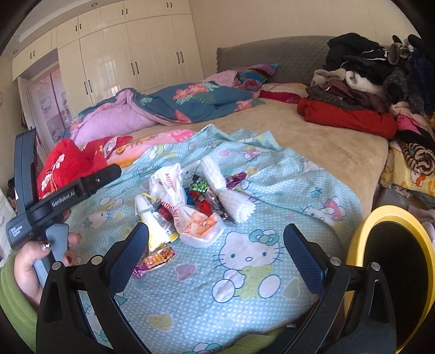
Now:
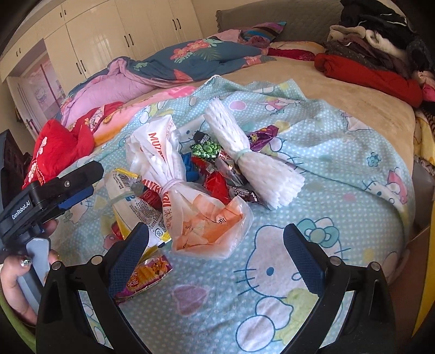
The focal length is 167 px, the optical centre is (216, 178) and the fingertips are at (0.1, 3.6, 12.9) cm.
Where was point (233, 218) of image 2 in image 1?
[212, 223]
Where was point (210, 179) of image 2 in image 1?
[201, 204]
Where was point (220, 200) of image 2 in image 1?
[206, 215]
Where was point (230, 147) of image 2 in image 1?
[214, 186]
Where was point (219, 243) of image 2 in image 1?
[204, 236]
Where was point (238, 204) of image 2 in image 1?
[215, 216]
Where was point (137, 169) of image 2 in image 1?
[157, 195]
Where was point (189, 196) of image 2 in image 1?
[189, 212]
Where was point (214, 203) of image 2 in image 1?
[203, 216]
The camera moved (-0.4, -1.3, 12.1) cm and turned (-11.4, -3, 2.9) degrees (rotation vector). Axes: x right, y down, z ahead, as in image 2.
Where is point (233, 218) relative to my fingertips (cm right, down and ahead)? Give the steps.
Match in image 1: (212, 223)
Lens distortion: small
Corrected for the turn = (212, 223) rotated by (11.4, 3, -2.9) degrees = (222, 189)
Disparity in y = 189 - 218 = -29 px
Pixels from centre = 189 - 178 = 11 px
Depth = (focal length · move down - pixels from centre · move ahead) / disparity = (167 · (-1.3) - 11 · 12.1) / (-29) = (-217.1 - 133.1) / (-29) = -350.2 / (-29) = 12.1 cm
Right of the camera = (x - centre x) · depth / focal length = (233 - 216) · 12.1 / 167 = 1.2 cm
Down from the camera = (y - centre y) · depth / focal length = (218 - 178) · 12.1 / 167 = 2.9 cm
Offset = (right, down, depth) - fingertips = (1.2, 2.9, 12.1) - (0.1, 3.6, 12.9) = (1.1, -0.7, -0.8) cm
Would closing now pinch that exact spot? yes
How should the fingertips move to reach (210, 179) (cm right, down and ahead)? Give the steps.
Match in image 1: (201, 204)
Lens distortion: small
Corrected for the turn = (201, 204) rotated by (11.4, 3, -2.9) degrees = (210, 171)
Disparity in y = 171 - 179 = -8 px, too small to triangulate
Depth by eye ≈ 16.2 cm
Right of the camera = (x - centre x) · depth / focal length = (210 - 216) · 16.2 / 167 = -0.6 cm
Down from the camera = (y - centre y) · depth / focal length = (179 - 178) · 16.2 / 167 = 0.1 cm
Offset = (right, down, depth) - fingertips = (-0.6, 0.1, 16.2) - (0.1, 3.6, 12.9) = (-0.7, -3.5, 3.3) cm
Would closing now pinch that exact spot? no
